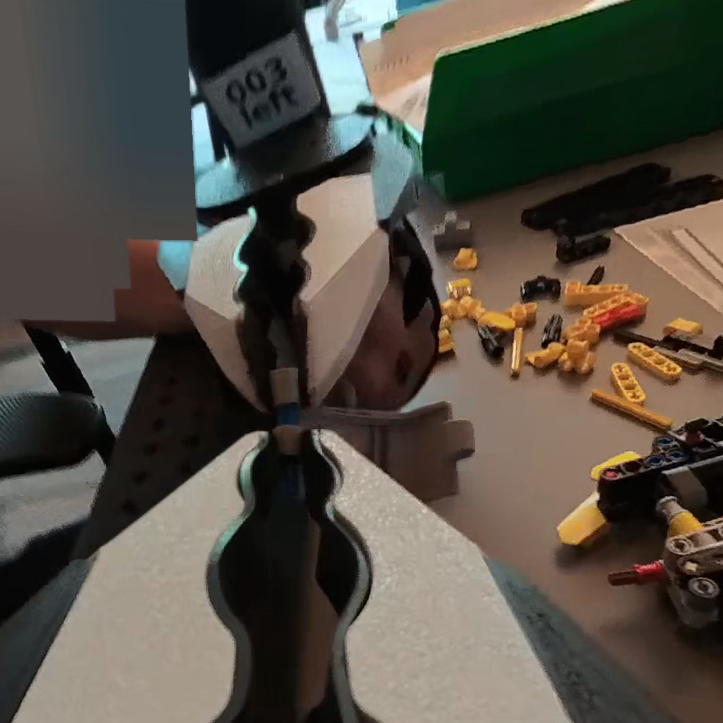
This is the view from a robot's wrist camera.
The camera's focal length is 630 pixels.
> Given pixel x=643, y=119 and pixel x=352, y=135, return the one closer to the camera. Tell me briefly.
That's pixel x=352, y=135.
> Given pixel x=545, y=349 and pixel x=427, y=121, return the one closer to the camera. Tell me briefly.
That's pixel x=545, y=349.
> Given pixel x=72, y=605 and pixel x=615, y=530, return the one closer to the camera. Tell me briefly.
That's pixel x=72, y=605.
